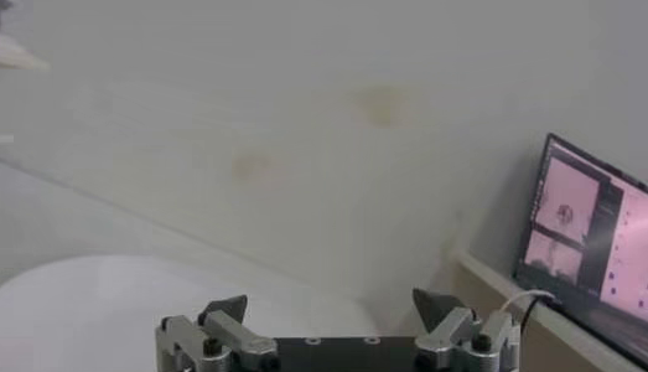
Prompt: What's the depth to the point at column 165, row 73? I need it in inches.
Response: It's roughly 24.6 inches from the lens.

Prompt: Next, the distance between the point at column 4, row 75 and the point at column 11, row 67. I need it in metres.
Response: Approximately 0.403 metres.

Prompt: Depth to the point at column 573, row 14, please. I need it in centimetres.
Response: 72.3 centimetres from the camera.

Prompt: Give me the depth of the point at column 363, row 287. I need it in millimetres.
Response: Close to 719 millimetres.

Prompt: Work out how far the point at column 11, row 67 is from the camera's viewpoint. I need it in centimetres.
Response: 27.0 centimetres, roughly.

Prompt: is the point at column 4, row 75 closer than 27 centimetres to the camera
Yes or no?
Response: no

